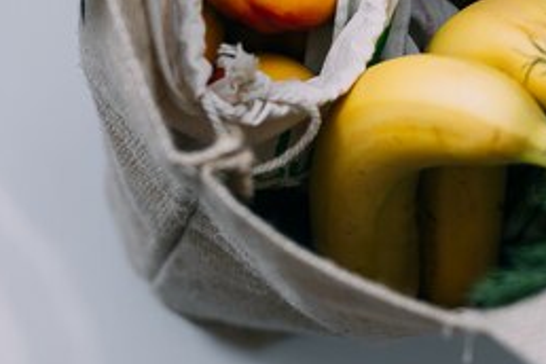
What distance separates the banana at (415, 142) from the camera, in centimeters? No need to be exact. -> 107 centimeters
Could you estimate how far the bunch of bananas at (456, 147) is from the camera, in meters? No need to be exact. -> 1.05 meters
